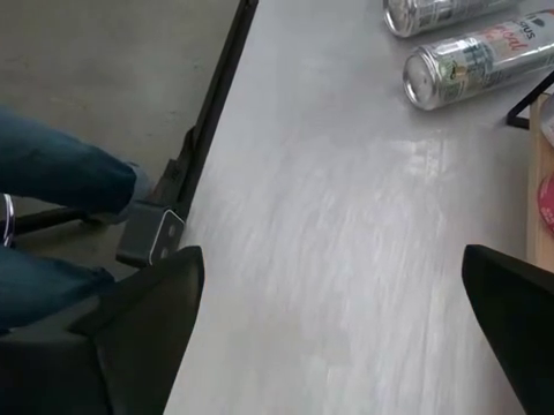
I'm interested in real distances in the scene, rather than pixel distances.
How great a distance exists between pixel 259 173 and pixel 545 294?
27.5 centimetres

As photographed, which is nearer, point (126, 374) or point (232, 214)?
point (126, 374)

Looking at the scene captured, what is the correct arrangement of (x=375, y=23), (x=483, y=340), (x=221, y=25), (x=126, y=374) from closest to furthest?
(x=126, y=374)
(x=483, y=340)
(x=375, y=23)
(x=221, y=25)

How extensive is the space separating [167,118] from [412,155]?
1.113 m

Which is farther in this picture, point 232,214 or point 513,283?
point 232,214

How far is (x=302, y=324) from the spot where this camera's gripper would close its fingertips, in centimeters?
20.4

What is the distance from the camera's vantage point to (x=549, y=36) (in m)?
0.314

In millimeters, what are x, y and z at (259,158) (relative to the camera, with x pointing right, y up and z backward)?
(-16, 45, -341)

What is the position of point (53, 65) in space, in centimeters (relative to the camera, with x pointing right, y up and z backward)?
(-80.1, 51.3, -137.8)

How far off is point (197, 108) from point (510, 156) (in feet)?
3.709

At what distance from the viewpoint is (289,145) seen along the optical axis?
13.59 inches

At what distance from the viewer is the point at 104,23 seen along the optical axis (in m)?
1.438

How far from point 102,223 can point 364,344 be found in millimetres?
1069

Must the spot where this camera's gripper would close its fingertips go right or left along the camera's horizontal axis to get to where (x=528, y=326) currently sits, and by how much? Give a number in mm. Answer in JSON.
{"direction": "right", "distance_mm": 40}

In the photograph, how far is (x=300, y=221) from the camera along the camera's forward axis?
1.062 feet

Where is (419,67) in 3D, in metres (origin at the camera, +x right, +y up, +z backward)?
(0.125, 0.123, -0.321)

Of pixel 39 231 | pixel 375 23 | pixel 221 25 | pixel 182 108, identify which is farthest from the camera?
pixel 221 25

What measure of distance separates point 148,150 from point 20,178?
653 mm

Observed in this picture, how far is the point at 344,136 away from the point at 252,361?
21.2 cm

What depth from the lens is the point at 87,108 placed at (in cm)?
131.6

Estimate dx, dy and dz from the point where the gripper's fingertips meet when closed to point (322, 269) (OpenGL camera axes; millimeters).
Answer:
(22, -33, -203)

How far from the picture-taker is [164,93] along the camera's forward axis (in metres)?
1.334

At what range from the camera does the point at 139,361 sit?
0.071 metres

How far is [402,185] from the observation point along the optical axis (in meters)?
0.333

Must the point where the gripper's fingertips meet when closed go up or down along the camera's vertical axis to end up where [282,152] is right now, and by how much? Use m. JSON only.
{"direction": "up", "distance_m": 0.069}

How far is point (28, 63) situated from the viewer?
4.523 ft

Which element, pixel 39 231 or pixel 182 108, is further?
pixel 182 108
